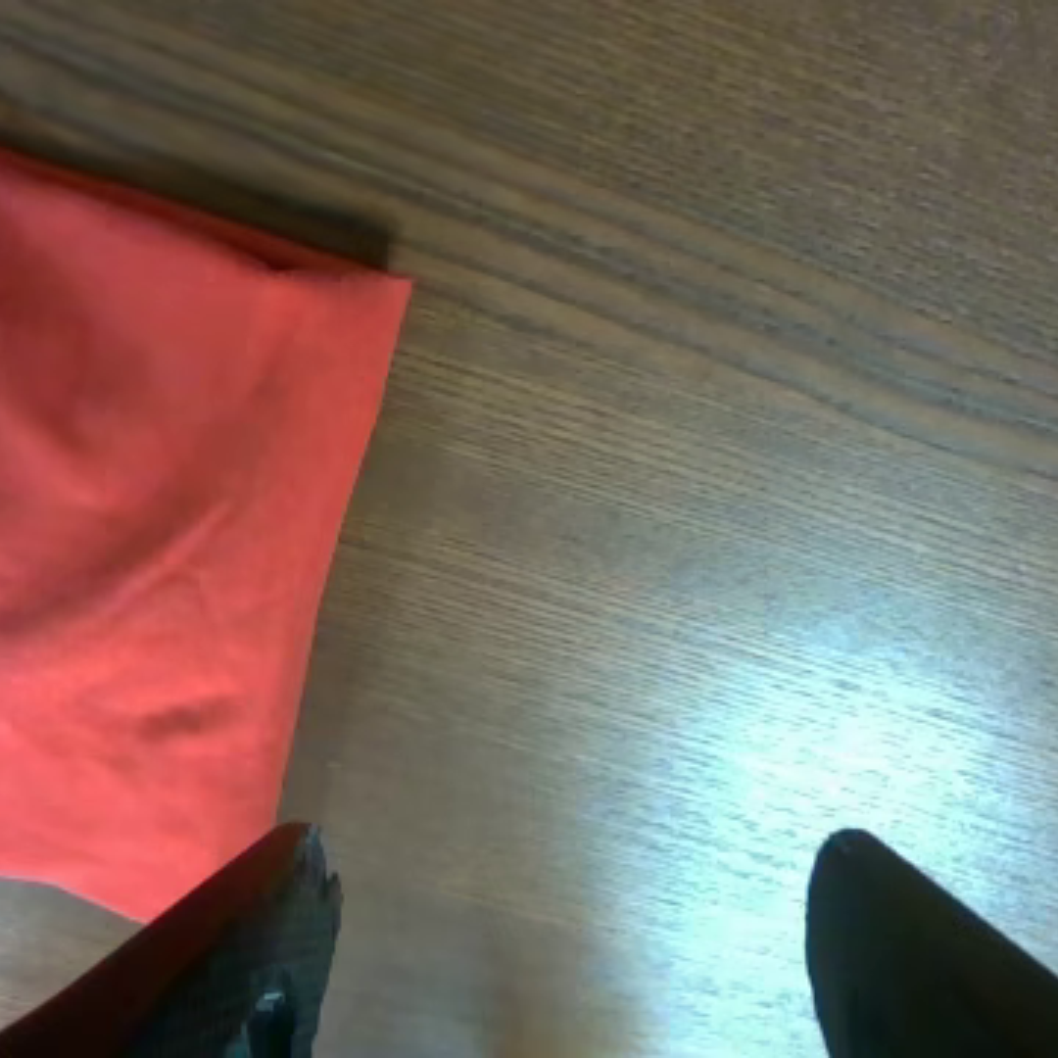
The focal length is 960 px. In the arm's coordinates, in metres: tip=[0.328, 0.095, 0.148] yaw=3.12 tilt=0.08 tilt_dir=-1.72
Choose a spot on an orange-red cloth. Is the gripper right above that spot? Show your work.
Orange-red cloth: at (10, 383)
Spot straight below the gripper: (565, 447)
Offset right in the picture ~ -0.133 m
Offset up in the picture ~ 0.018 m
Picture right, in the arm's axes = (cos(yaw), sin(yaw)) = (cos(3.12), sin(3.12)) = (-1.000, 0.022)
Picture up, in the arm's axes = (-sin(yaw), cos(yaw)) = (-0.022, -1.000)
Move = offset right * picture right + offset up * picture up = -0.133 * (-1.000, 0.022) + 0.018 * (-0.022, -1.000) = (0.133, -0.021) m
New position = tip + move = (0.328, 0.095) + (0.133, -0.021) = (0.461, 0.074) m
Distance to move = sqrt(0.133**2 + (-0.021)**2) = 0.135 m
Lined up (within 0.02 m)? 0.135 >= 0.02, so no
